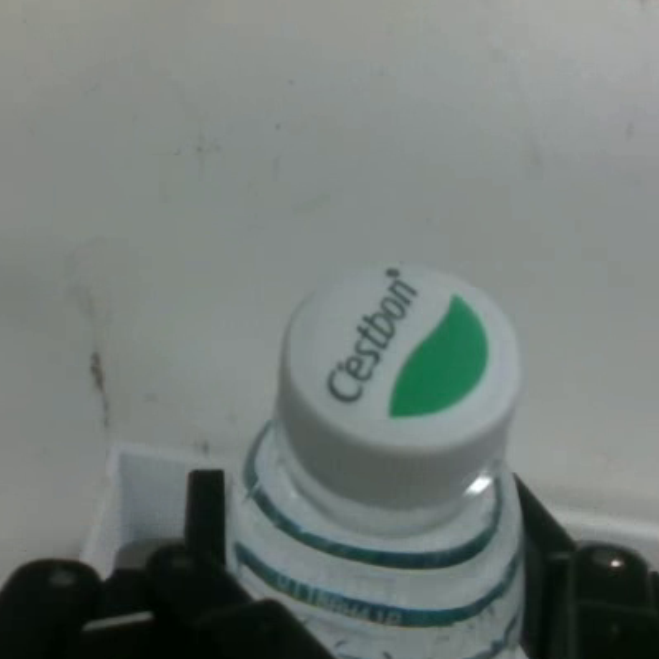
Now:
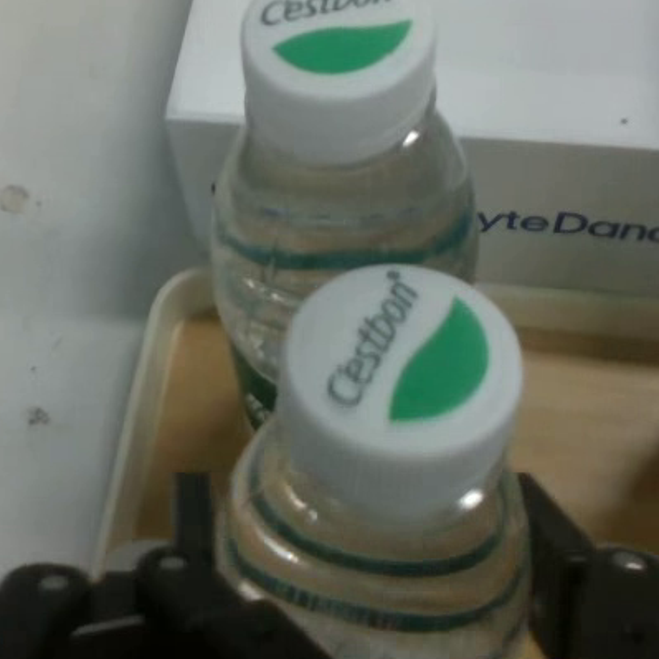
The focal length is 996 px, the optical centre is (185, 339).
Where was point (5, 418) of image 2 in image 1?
out of view
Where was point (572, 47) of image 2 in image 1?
out of view
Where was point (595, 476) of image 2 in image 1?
out of view
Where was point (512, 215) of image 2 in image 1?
out of view
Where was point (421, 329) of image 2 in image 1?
moved
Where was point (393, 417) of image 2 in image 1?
moved
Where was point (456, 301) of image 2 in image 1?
moved
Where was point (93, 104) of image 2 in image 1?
out of view
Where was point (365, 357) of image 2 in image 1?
moved
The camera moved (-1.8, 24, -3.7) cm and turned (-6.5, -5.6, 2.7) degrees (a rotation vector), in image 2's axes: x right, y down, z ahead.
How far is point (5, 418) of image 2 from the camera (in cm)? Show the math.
Same point in image 1: out of view, so can't triangulate
Depth by eye ≈ 34.9 cm
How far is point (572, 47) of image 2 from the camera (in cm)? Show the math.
Same point in image 1: out of view, so can't triangulate
Depth by eye ≈ 37.8 cm
